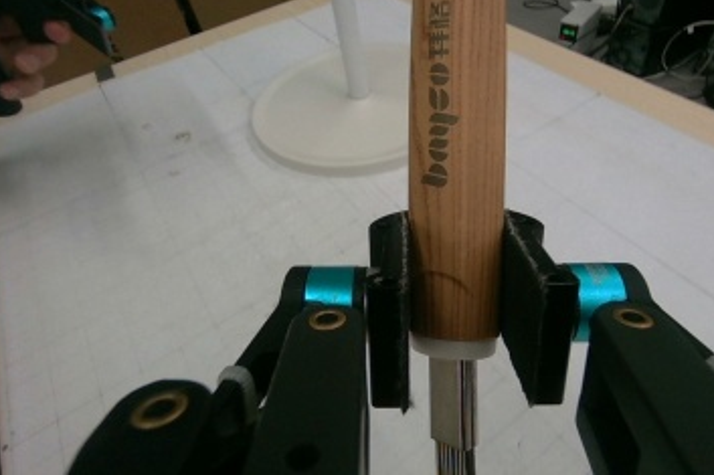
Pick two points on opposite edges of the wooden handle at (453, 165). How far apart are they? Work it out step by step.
Real span ≈ 2.0 cm
Endpoints: (409, 165), (502, 165)
Span in pixels = 502 - 409 = 93 px
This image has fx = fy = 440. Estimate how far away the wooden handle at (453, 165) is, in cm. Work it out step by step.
Distance from the camera = focal length × real span / span in pixels = 440 × 2.0 / 93 = 9.5 cm
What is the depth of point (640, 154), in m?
0.347
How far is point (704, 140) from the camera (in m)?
0.351
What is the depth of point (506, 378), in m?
0.240
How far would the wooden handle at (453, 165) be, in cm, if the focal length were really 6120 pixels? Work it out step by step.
Distance from the camera = focal length × real span / span in pixels = 6120 × 2.0 / 93 = 131.6 cm
